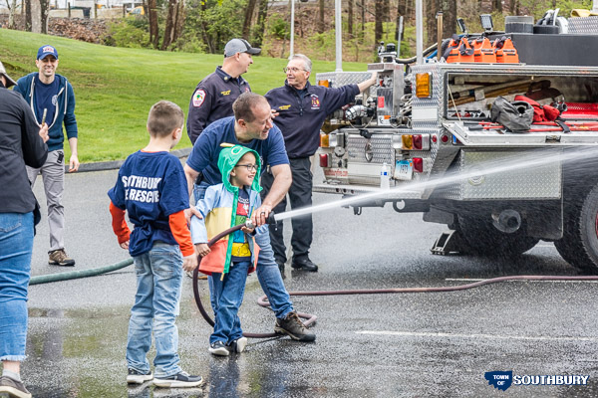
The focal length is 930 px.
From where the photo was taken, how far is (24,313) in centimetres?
498

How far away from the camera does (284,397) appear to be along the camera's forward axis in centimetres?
485

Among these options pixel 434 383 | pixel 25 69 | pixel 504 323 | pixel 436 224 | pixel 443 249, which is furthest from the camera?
pixel 25 69

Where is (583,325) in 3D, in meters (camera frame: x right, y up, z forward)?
(1.97, -0.88, 6.43)

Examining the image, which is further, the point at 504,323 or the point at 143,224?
the point at 504,323

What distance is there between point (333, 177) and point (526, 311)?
9.61 ft

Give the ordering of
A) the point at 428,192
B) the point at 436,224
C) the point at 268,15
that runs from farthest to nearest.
the point at 268,15 → the point at 436,224 → the point at 428,192

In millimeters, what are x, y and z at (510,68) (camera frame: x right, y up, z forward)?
(1853, 1147, 8133)

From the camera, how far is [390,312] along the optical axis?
22.8ft

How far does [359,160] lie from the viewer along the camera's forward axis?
8938 mm

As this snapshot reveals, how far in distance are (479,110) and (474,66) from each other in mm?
616

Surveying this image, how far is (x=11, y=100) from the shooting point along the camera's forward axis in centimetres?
495

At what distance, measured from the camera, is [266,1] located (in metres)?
53.2

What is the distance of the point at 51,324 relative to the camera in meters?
6.65

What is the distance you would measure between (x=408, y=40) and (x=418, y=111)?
1411 inches

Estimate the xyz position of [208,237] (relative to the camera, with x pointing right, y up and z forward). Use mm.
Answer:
(-559, -238, 5758)

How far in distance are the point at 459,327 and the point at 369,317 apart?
2.30 feet

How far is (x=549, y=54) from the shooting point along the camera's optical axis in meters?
8.70

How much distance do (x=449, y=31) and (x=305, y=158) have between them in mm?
17816

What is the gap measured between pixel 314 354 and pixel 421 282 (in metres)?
2.65

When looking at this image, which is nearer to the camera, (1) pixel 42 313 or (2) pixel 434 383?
(2) pixel 434 383

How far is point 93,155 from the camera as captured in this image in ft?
58.1
